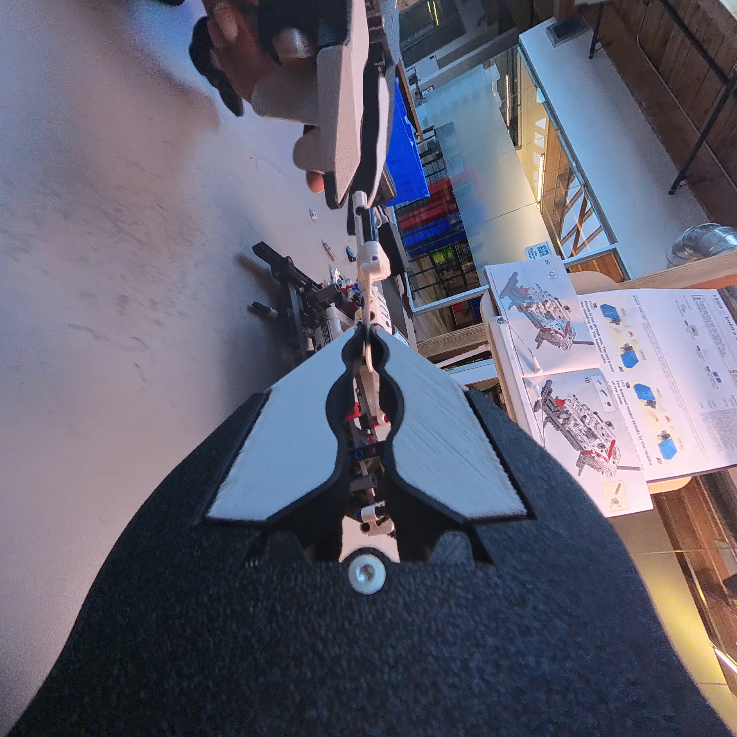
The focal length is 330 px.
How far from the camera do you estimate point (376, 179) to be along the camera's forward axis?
188 mm

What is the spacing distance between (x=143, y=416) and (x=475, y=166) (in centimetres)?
564.7

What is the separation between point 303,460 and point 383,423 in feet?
0.367

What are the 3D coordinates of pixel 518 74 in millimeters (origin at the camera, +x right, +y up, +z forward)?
(2257, 4375, 4826)

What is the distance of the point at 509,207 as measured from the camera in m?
4.320

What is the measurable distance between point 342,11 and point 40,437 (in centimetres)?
20.3

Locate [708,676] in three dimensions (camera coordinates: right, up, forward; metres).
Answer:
(3.510, -3.179, 3.429)

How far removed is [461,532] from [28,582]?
12.6 cm

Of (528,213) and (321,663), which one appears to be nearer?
(321,663)

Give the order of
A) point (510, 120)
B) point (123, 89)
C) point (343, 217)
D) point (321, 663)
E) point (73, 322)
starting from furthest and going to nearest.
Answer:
point (510, 120)
point (343, 217)
point (123, 89)
point (73, 322)
point (321, 663)

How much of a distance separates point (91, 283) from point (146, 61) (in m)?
0.157

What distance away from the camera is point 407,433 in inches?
3.26

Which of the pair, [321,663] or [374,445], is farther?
[374,445]

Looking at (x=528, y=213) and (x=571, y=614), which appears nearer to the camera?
(x=571, y=614)

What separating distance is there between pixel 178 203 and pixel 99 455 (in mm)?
142

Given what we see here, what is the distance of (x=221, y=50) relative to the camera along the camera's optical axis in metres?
0.191

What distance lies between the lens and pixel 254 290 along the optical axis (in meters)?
0.232

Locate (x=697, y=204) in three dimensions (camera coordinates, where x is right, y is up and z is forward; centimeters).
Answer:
(343.9, 170.4, 338.8)

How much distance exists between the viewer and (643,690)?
4.2 centimetres

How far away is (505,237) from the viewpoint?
424.5 cm

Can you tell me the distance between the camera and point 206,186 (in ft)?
0.698

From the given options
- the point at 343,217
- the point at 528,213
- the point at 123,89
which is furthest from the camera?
the point at 528,213

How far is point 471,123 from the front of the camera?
16.064 feet
